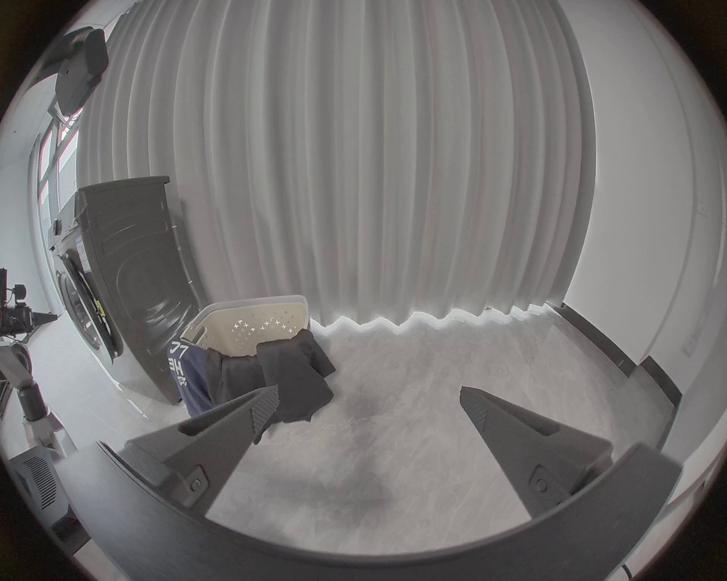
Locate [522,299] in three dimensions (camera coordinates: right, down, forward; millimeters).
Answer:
(1008, 57, 1048)

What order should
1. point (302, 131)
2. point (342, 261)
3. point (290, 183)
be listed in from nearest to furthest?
1. point (302, 131)
2. point (290, 183)
3. point (342, 261)

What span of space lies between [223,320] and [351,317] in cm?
61.4

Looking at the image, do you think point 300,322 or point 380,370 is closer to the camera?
point 300,322

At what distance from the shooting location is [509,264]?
93.6 cm

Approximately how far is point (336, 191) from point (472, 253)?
713 millimetres

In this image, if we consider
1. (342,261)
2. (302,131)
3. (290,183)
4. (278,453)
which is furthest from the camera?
(342,261)

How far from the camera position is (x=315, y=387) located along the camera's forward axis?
1.491ft

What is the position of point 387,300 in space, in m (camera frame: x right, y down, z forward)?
(0.122, 0.053, 0.999)

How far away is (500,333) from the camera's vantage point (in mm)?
951

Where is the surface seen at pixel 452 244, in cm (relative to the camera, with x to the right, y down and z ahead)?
(41.0, -21.1, 85.4)

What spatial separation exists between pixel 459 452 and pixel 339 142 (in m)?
1.177

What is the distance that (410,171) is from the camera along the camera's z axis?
0.689m

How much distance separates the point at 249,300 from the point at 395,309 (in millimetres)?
679

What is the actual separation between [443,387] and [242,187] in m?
1.192

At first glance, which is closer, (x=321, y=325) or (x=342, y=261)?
(x=342, y=261)

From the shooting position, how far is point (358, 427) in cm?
56.3

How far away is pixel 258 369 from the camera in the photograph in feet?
1.363

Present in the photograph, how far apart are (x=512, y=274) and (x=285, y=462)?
1.330 m

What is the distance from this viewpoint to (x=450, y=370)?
2.503ft

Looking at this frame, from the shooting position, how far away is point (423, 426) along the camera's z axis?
0.556 metres

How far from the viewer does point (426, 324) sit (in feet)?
3.467
